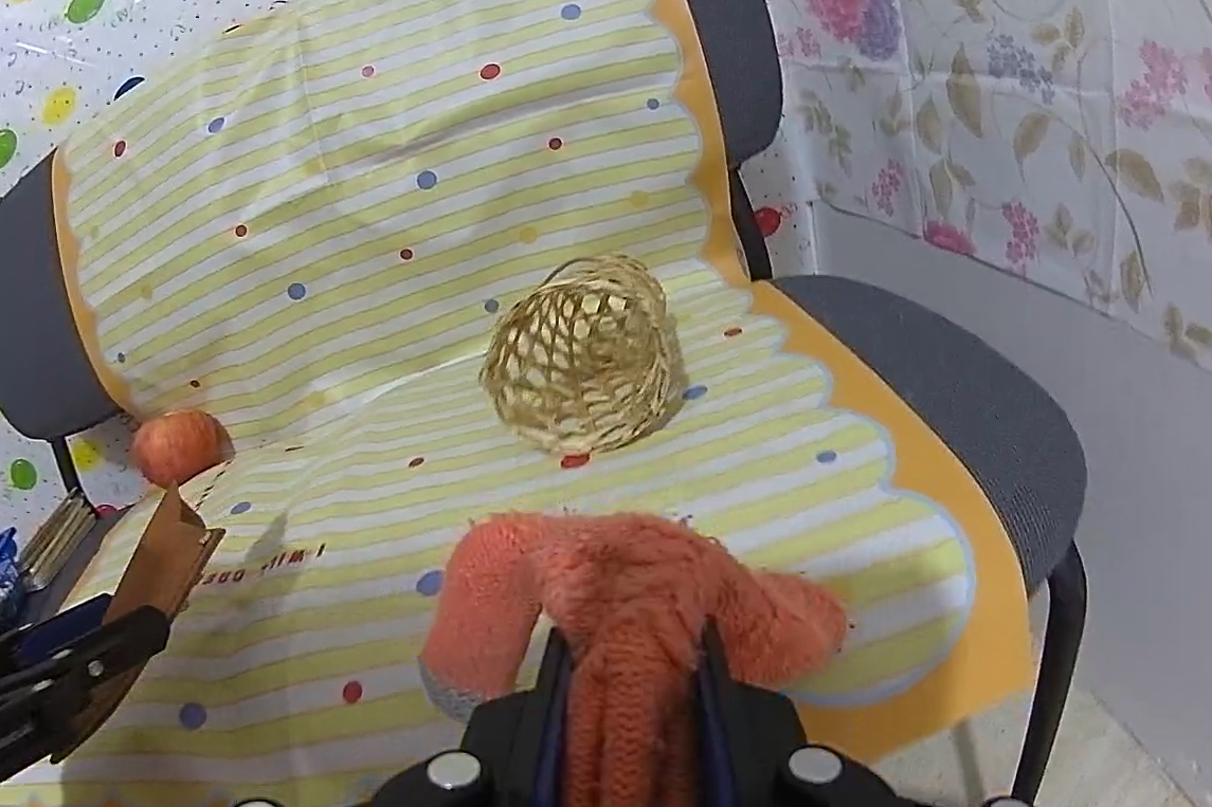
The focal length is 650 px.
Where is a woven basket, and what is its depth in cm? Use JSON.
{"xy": [582, 365], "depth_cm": 30.2}
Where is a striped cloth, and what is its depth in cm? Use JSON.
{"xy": [529, 122], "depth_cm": 42.6}
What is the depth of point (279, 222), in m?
0.420
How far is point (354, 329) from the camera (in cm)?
48.7
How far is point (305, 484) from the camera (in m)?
0.370
